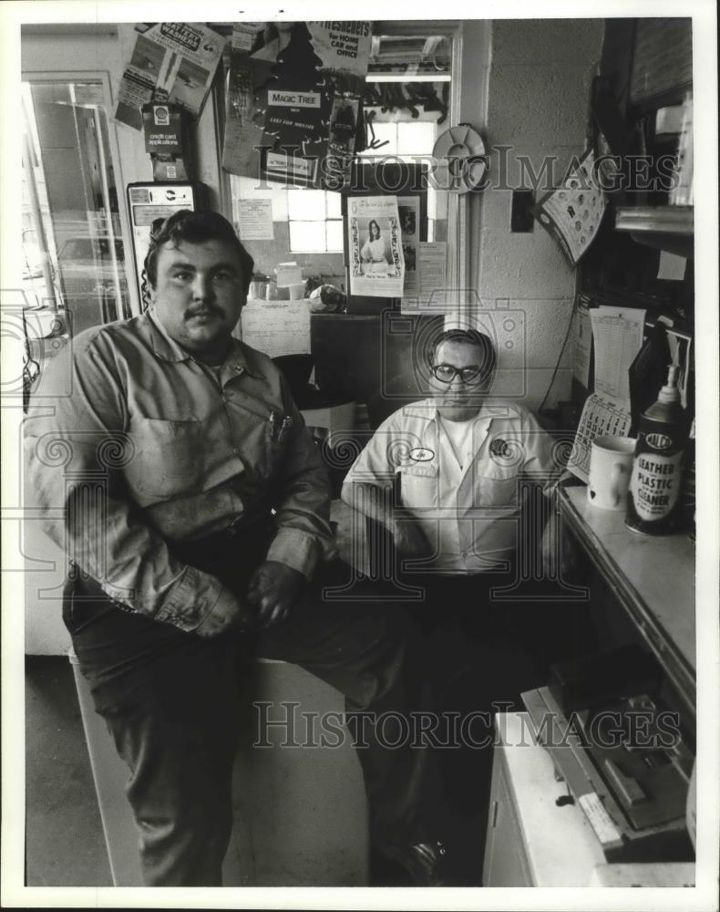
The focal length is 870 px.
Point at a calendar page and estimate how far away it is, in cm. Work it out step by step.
Location: (608, 381)
Edges: (584, 481), (624, 308)
Size in pixels = √((624 - 584)² + (481 - 308)²) = 178 px
Physical size ≈ 26.7 cm
Depth = focal length × physical size / size in pixels = 870 × 26.7 / 178 = 130.5 cm
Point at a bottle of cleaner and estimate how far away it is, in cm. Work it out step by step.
Location: (658, 463)
Edges: (649, 534), (673, 365)
Size in pixels = √((673 - 649)² + (534 - 365)²) = 171 px
Physical size ≈ 22.7 cm
Depth = focal length × physical size / size in pixels = 870 × 22.7 / 171 = 115.5 cm
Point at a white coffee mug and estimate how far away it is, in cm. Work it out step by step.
Location: (610, 471)
Edges: (604, 509), (615, 437)
Size in pixels = √((615 - 604)² + (509 - 437)²) = 73 px
Physical size ≈ 10.3 cm
Depth = focal length × physical size / size in pixels = 870 × 10.3 / 73 = 122.8 cm
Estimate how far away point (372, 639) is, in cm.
137.7
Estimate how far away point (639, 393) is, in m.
1.292
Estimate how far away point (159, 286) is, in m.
1.265
